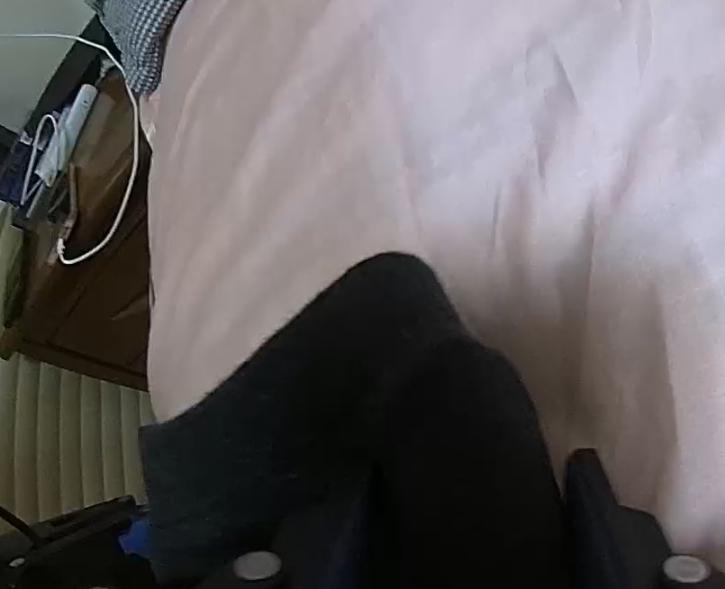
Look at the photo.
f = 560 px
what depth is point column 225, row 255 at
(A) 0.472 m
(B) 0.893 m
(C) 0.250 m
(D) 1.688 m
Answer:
(C) 0.250 m
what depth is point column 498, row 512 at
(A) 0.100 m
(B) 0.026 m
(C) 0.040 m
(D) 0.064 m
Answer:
(A) 0.100 m
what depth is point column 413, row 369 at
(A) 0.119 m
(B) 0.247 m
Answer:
(A) 0.119 m
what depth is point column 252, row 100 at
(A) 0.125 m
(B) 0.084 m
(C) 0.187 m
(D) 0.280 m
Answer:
(D) 0.280 m
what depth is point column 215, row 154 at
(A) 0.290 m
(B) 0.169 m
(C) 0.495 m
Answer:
(A) 0.290 m
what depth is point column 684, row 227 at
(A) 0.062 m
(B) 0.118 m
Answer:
(B) 0.118 m
